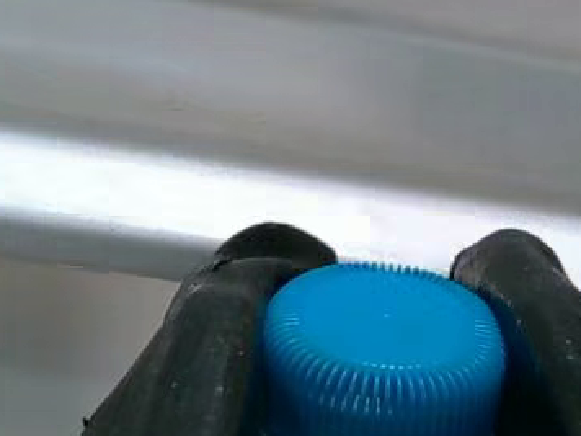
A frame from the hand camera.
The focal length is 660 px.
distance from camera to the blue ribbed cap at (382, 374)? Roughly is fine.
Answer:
about 3 in
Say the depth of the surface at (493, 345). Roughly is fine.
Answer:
about 3 in
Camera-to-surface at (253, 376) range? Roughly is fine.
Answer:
about 3 in
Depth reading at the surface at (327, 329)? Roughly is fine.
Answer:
about 3 in
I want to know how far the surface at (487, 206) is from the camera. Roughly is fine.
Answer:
about 5 in
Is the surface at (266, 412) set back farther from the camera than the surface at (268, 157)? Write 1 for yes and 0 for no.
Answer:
0
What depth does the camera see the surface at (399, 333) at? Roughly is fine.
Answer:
about 3 in
